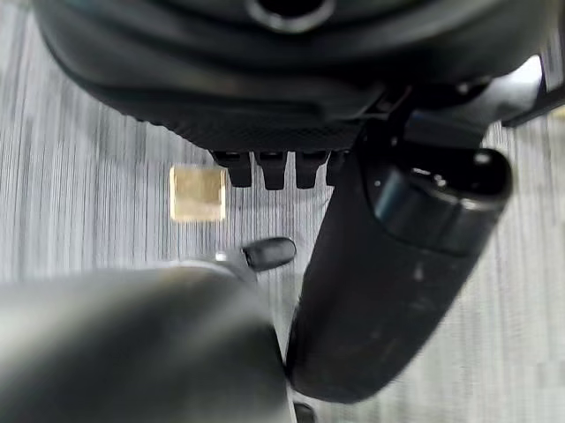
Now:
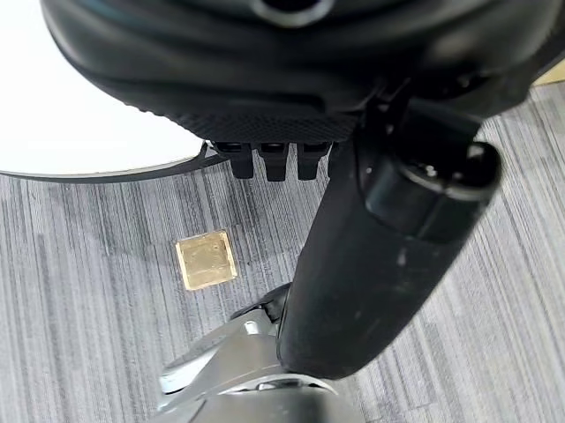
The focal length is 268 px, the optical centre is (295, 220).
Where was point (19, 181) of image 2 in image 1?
[21, 58]
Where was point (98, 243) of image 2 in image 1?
[89, 144]
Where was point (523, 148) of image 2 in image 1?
[531, 171]
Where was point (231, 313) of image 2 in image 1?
[211, 253]
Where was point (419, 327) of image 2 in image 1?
hidden
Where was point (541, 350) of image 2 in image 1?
[490, 360]
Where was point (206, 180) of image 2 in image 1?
hidden
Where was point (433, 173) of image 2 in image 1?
on the gripper
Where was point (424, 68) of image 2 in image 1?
on the gripper
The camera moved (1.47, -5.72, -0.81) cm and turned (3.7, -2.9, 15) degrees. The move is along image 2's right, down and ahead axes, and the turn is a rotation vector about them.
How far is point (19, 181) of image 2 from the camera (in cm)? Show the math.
In image 1: (21, 58)
Lens distortion: too large to triangulate
Estimated depth: about 59.8 cm
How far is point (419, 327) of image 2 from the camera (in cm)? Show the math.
In image 1: hidden, so can't triangulate
Estimated depth: about 59.8 cm
